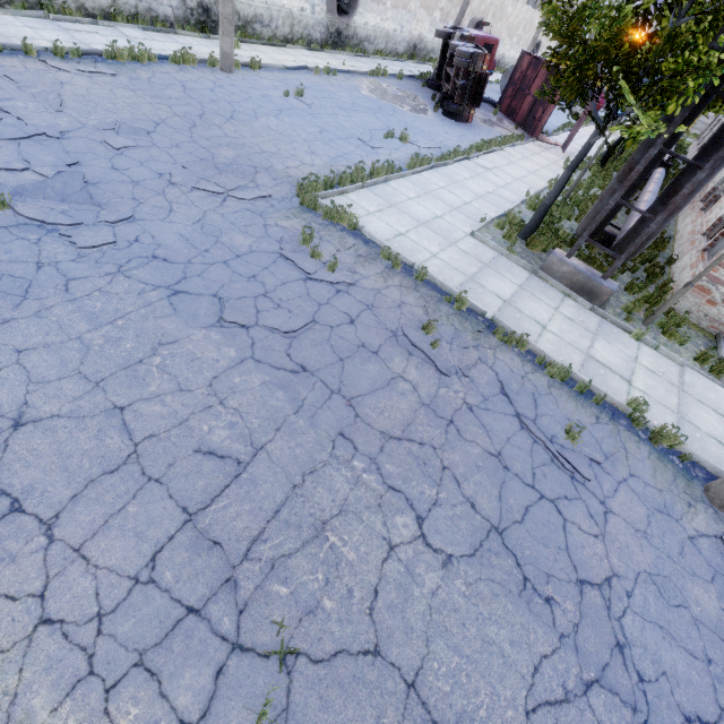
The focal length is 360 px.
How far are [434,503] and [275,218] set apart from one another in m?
6.47

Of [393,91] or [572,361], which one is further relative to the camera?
[393,91]

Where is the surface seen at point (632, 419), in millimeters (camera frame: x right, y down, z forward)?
(4950, 1044, 6613)

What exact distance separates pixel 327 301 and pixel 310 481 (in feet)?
10.9

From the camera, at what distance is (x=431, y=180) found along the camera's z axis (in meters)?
12.0

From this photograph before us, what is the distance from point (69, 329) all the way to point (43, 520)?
97.3 inches

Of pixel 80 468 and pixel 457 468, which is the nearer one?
pixel 80 468

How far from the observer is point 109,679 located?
2816 millimetres

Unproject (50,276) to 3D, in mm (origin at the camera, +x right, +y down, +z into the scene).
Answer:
(-4436, -1216, 5152)

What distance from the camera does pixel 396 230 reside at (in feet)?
29.5

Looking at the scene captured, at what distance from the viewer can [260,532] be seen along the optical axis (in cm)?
378

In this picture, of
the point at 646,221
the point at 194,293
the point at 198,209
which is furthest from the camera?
the point at 646,221

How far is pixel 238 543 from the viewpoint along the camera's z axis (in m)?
3.62

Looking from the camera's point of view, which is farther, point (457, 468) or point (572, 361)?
point (572, 361)

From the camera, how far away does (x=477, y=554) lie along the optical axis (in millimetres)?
4258

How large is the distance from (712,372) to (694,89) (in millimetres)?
6085

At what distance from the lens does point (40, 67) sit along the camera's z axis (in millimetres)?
9375

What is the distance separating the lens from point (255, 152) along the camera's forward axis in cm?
965

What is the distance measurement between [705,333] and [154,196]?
14.2 meters

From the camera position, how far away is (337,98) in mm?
15172

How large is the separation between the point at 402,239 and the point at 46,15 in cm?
1417

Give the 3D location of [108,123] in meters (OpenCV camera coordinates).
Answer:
(-5.86, -5.49, 8.35)

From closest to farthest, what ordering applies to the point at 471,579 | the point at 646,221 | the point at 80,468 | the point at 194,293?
the point at 80,468 → the point at 471,579 → the point at 194,293 → the point at 646,221
